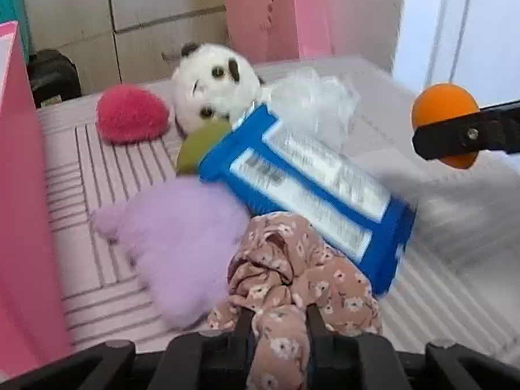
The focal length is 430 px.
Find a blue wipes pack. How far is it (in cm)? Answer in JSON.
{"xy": [306, 180], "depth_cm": 26.2}
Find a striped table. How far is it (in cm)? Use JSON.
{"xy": [473, 238], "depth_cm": 27.4}
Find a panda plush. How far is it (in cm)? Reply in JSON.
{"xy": [214, 89], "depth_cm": 30.4}
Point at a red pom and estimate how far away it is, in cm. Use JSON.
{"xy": [128, 120], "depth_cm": 32.1}
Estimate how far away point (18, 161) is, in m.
0.19
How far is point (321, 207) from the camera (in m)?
0.25
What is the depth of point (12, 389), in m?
0.07
